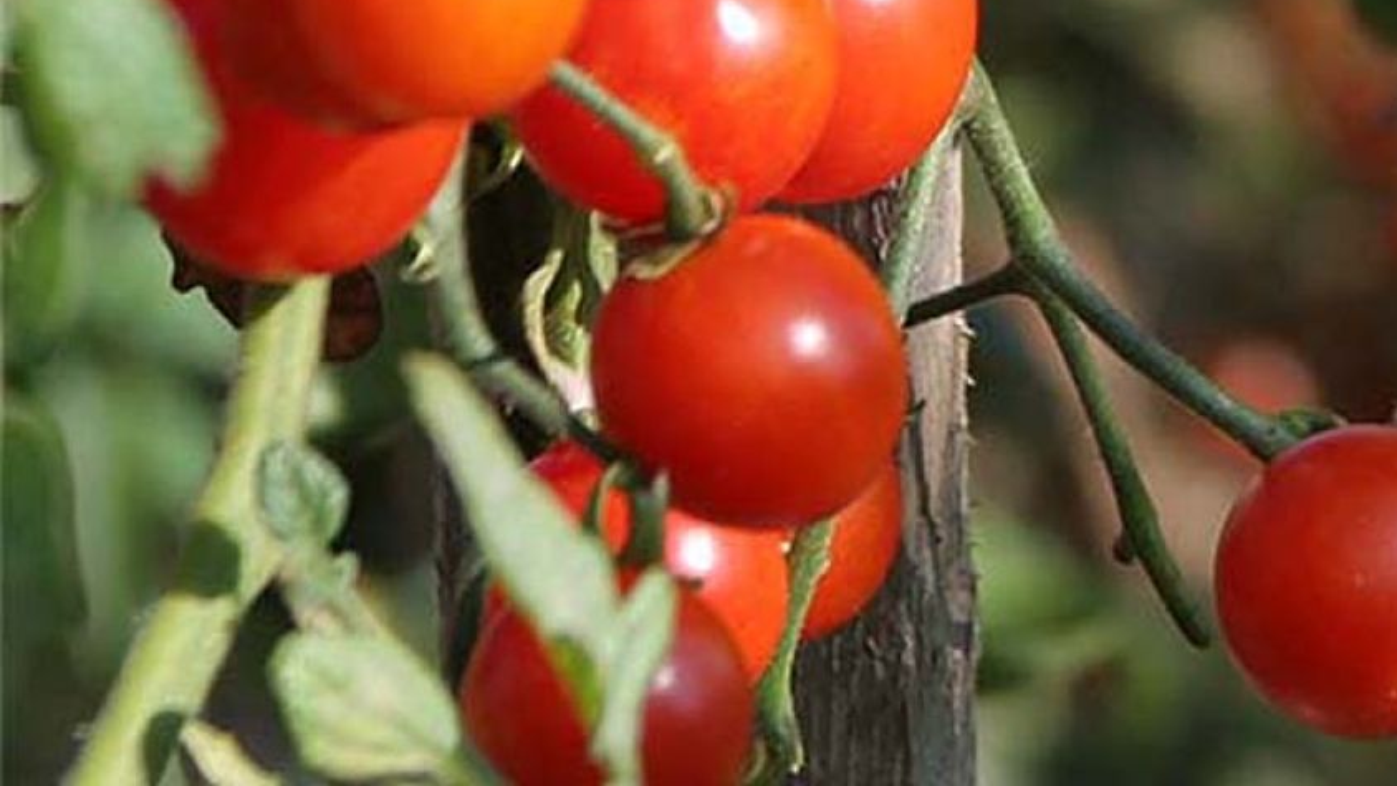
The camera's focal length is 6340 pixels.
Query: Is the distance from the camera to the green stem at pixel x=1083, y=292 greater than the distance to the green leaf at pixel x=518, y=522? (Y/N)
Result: Y
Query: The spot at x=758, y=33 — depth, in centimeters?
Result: 49.8
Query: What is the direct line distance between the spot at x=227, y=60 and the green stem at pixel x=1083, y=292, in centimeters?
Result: 13.7
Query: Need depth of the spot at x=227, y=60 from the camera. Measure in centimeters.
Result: 46.5
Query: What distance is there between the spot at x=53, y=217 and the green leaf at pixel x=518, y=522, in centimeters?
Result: 4.1
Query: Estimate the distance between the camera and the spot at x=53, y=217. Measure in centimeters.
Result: 47.0
